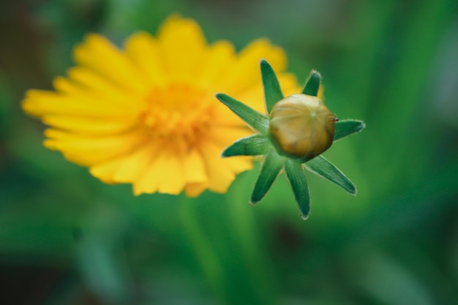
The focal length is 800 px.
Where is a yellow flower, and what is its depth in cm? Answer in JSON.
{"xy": [156, 107], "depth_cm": 15.7}
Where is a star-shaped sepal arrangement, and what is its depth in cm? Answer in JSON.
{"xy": [291, 137], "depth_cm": 12.4}
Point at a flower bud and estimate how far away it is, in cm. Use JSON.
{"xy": [301, 126], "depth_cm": 12.3}
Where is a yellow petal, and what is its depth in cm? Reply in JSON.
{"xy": [72, 106], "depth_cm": 15.3}
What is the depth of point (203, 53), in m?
0.174
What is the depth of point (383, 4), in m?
0.202
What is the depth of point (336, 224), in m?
0.188
